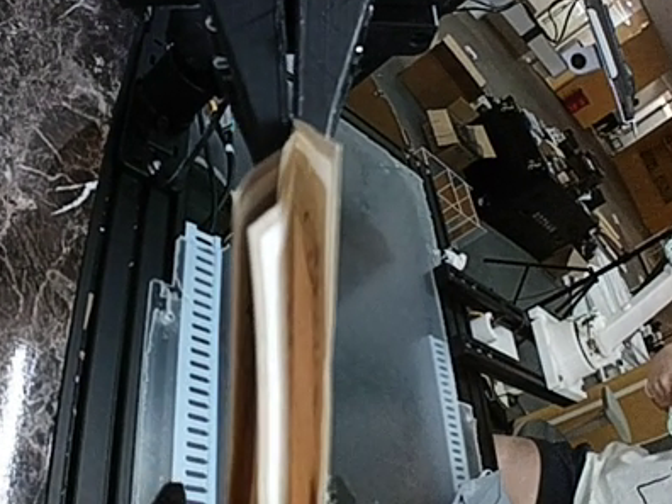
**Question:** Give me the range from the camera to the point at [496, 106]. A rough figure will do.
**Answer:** Somewhere near 370 cm.

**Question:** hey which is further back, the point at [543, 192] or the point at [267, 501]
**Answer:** I think the point at [543, 192].

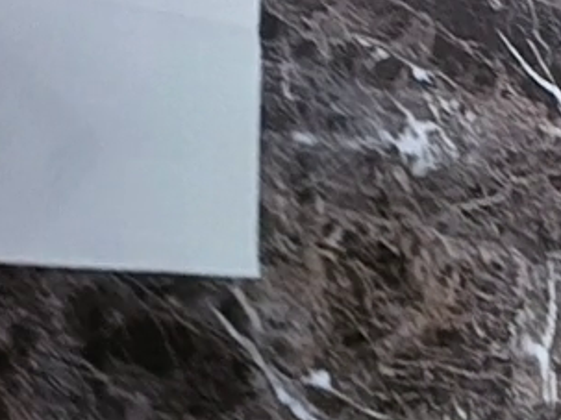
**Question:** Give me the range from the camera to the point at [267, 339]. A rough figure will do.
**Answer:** Somewhere near 23 cm.

